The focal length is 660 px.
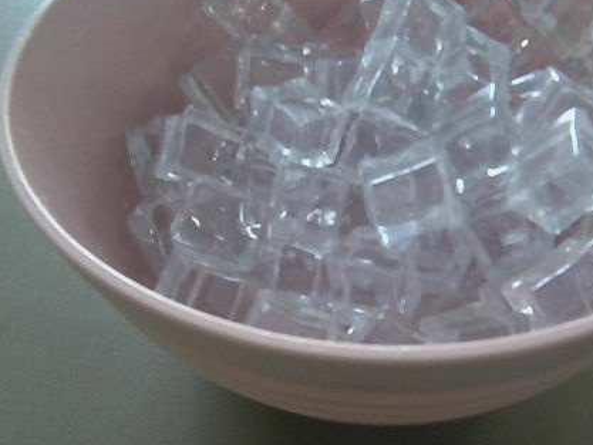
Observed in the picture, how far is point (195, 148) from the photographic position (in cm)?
20.9

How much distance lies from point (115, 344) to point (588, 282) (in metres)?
0.16

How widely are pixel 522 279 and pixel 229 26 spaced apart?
0.14 metres

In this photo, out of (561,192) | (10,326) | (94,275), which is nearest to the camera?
(94,275)

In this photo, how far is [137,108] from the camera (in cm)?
23.3

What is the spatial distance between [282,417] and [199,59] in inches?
5.26

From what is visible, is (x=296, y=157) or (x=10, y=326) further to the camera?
(x=10, y=326)

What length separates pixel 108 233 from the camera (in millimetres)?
205

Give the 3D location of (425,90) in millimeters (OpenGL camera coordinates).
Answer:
(41, 41, -208)

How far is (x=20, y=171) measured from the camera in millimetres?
152

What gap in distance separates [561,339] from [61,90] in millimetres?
155

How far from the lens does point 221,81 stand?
9.63 inches

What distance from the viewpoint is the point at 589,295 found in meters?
0.16

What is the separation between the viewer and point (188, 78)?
24.7 centimetres

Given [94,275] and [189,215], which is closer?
[94,275]

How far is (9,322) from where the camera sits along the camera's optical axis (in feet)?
0.81

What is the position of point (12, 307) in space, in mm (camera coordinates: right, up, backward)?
(-106, -32, -251)

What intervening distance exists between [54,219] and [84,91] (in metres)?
0.08

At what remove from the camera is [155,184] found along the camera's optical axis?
21.7cm

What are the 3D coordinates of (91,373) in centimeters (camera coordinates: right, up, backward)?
(-7.0, -5.2, -23.0)

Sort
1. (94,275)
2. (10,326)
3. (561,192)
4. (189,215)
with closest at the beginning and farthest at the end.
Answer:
(94,275), (561,192), (189,215), (10,326)

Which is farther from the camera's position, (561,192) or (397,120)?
(397,120)

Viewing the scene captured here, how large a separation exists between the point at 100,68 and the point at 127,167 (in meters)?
0.03
